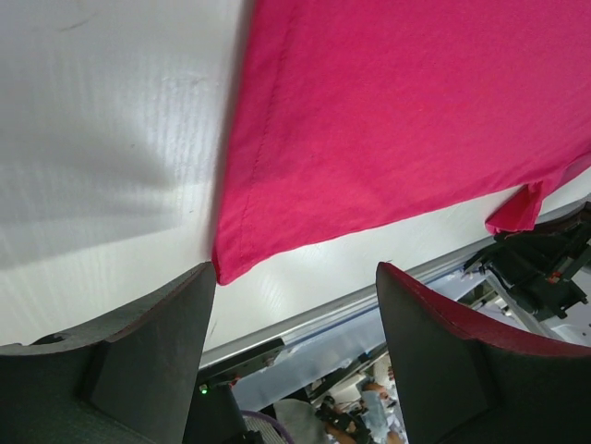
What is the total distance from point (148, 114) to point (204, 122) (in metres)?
0.02

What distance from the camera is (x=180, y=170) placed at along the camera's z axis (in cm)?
13.6

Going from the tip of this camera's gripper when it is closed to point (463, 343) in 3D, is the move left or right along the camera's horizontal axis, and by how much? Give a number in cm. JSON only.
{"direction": "right", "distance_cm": 3.5}

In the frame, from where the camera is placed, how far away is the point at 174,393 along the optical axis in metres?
0.10

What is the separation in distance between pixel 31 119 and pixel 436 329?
0.12 meters

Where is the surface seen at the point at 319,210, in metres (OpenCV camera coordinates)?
(0.012, -0.010, 0.211)

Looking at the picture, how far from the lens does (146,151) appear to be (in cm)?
12.1

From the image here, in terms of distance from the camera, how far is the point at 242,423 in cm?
35.3

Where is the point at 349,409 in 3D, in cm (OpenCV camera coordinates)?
(15.5, 54.8, 108.9)

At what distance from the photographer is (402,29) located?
13.2 centimetres

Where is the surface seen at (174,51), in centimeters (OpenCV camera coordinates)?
(-3.4, -4.9, 9.9)

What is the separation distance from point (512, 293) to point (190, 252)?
2.138 ft

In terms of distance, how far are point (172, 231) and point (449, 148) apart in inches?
6.94

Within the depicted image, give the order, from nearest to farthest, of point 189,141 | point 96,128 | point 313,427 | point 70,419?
point 70,419, point 96,128, point 189,141, point 313,427

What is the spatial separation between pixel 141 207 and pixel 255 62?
71 mm

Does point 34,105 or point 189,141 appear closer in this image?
point 34,105

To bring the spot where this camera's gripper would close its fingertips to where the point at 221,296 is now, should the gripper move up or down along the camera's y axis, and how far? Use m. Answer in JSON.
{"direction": "down", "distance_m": 0.029}

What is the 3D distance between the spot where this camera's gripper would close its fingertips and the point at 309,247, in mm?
103

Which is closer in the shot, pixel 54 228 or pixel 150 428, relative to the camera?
pixel 150 428

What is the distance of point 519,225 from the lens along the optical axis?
42.9 centimetres

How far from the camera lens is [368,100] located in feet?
0.51

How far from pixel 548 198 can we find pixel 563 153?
0.21 m

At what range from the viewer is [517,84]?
8.26 inches

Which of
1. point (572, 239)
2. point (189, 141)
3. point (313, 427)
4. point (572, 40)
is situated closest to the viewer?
point (189, 141)

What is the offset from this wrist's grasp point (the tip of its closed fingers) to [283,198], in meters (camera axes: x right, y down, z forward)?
(-0.006, -0.032, 0.033)

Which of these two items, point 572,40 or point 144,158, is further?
point 572,40

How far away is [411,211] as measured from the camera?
27.9 centimetres
